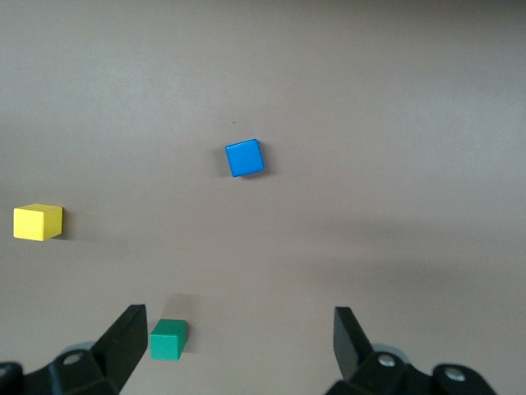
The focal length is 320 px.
**Question:** What does the blue block @ (244, 157) measure across, in inches? No need to be exact.
**Answer:** Side to side, the width of the blue block @ (244, 157) is about 2 inches.

**Question:** Kindly provide the distance between the blue block @ (244, 157) and the yellow block @ (39, 222). Measure in inches. No need to be exact.
**Answer:** In the real scene, the blue block @ (244, 157) and the yellow block @ (39, 222) are separated by 14 inches, point to point.

**Question:** Looking at this photo, what's the depth of the yellow block @ (39, 222), in inches? No need to be exact.
**Answer:** Along the camera's viewing axis, the yellow block @ (39, 222) is 20 inches out.

